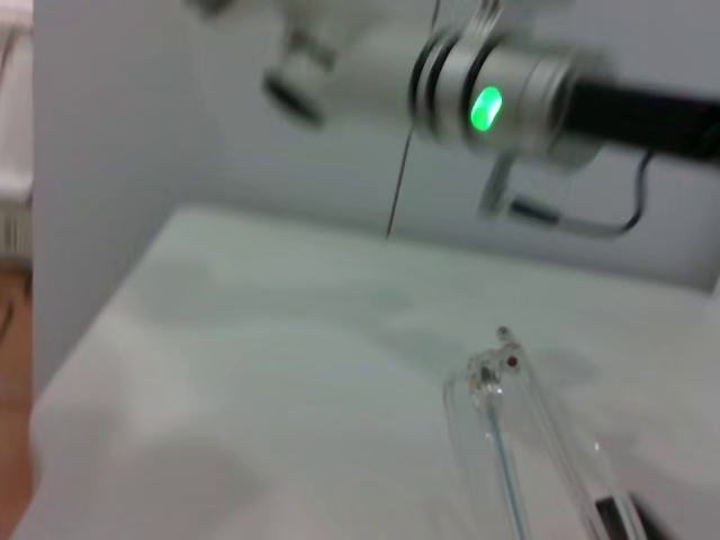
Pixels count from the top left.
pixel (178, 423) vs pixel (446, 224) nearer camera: pixel (178, 423)
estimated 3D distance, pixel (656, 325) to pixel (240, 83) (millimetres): 489
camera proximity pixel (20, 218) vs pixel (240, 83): pixel (240, 83)
